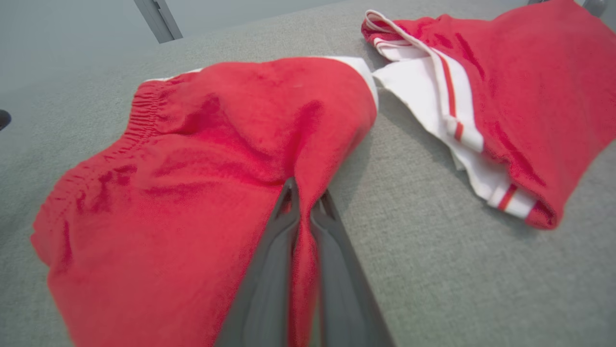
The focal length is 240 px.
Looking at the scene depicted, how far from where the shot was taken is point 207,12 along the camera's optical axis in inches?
22.00

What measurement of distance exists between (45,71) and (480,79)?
0.900 metres

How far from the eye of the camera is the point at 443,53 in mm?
175

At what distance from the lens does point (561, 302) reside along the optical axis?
0.091 m

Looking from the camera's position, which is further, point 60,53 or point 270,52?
point 60,53

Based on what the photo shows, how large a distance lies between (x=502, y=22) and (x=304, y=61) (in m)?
0.183

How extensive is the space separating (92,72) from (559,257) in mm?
405

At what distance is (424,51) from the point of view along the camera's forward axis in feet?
0.600

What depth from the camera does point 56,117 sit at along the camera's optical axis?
20.3cm

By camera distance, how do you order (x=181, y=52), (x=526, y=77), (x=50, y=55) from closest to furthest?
1. (x=526, y=77)
2. (x=181, y=52)
3. (x=50, y=55)

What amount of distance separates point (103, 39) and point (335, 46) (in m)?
0.655

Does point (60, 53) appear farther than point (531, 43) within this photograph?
Yes

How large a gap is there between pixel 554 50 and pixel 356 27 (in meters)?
0.156

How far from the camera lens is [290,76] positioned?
136 millimetres

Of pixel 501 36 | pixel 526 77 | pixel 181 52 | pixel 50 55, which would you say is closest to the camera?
pixel 526 77

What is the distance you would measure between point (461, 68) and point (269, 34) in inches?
6.97

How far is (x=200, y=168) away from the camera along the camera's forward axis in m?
0.137

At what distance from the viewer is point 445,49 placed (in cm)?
18.1

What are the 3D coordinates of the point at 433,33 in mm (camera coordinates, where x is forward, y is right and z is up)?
(194, 107, 115)

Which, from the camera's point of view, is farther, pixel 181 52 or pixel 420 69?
pixel 181 52

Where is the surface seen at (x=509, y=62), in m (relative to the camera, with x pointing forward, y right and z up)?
(0.160, 0.143, 0.076)

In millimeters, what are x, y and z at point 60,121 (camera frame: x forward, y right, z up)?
(197, -214, 44)

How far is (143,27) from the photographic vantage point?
55.7cm
